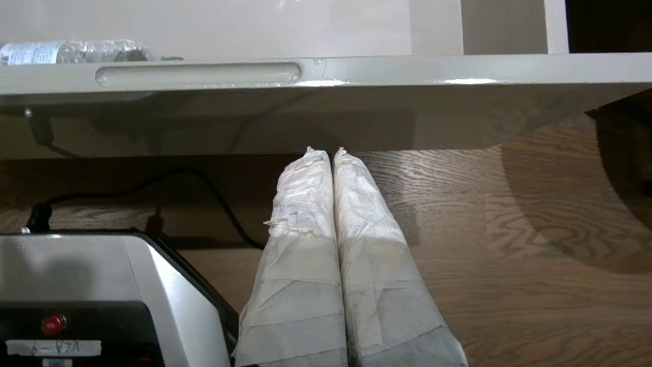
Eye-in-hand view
Is point (458, 0) less than 0.78 m out from the lens?
yes
Which of these is closer to the viewer: point (589, 2) or point (409, 0)?
point (409, 0)
Point (59, 216) or point (329, 122): which one is farther away from the camera?
point (59, 216)
